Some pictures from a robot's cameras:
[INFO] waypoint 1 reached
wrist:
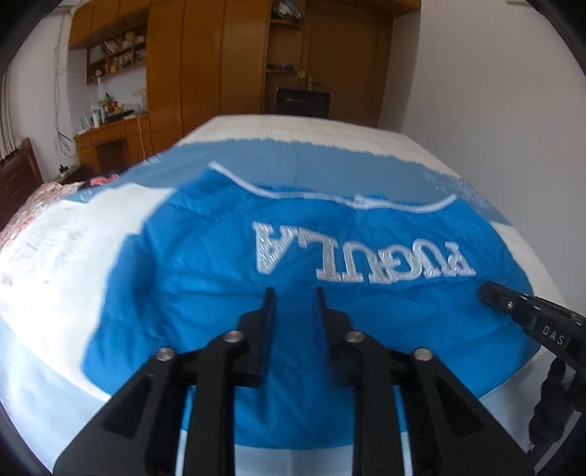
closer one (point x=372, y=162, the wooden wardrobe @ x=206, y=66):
point x=372, y=162
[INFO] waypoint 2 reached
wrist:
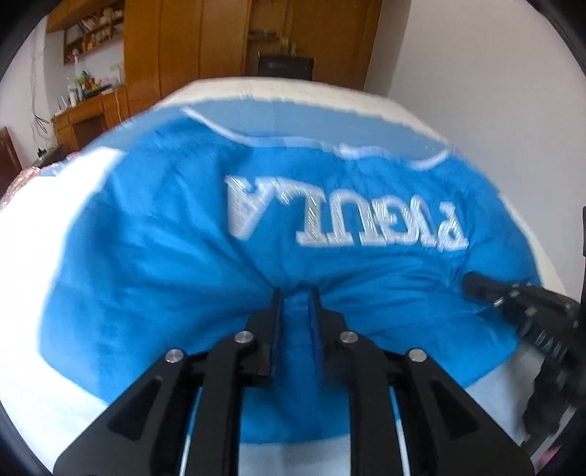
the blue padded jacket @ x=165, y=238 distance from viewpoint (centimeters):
11.8
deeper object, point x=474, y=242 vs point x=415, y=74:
point x=415, y=74
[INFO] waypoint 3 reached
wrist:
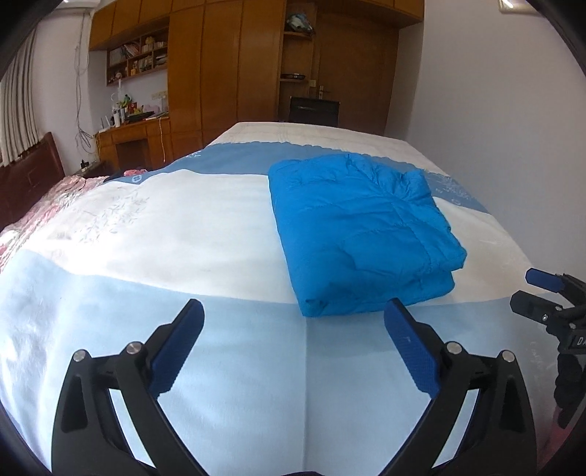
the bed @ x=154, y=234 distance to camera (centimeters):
30.0
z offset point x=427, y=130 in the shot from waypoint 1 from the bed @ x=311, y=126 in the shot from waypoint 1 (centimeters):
69.5
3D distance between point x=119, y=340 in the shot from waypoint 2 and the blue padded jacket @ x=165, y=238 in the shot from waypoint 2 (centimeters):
6.5
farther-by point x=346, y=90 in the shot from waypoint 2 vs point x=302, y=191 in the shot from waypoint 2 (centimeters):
62.9
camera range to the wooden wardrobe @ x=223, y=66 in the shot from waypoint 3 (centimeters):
155.0
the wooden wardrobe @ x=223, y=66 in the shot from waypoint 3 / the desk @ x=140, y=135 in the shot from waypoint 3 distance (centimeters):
118.9
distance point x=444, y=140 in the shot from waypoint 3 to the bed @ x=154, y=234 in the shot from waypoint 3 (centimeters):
190.6
